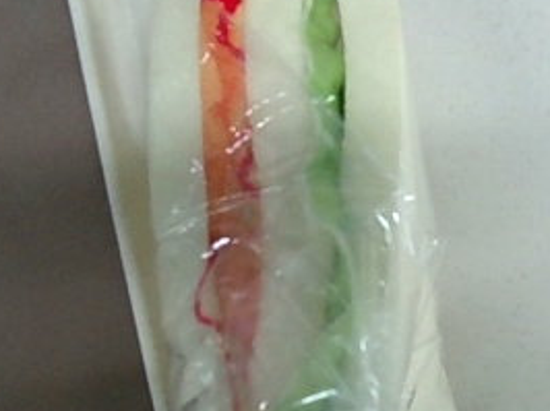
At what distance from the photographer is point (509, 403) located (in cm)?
21.4

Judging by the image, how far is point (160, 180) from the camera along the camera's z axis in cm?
13.4

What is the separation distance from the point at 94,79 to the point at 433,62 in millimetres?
85

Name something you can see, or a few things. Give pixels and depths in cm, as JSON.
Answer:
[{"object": "sandwich", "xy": [271, 236], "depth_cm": 12.5}]

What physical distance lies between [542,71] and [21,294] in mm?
147

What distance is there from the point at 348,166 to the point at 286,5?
0.097 ft

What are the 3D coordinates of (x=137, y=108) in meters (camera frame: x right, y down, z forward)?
(-0.033, -0.025, 0.209)

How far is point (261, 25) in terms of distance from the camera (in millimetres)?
134

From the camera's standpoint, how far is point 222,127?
13.2 centimetres

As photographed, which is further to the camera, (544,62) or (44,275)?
(44,275)

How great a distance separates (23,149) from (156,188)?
0.308 ft

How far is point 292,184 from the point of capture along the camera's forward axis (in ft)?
0.416

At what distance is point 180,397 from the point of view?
4.81 inches

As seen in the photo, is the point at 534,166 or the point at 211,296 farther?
the point at 534,166

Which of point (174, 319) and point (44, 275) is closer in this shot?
point (174, 319)

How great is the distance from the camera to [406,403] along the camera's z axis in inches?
5.09

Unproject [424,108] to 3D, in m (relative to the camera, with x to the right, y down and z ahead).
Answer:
(0.038, -0.025, 0.200)

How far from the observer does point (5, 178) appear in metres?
0.219
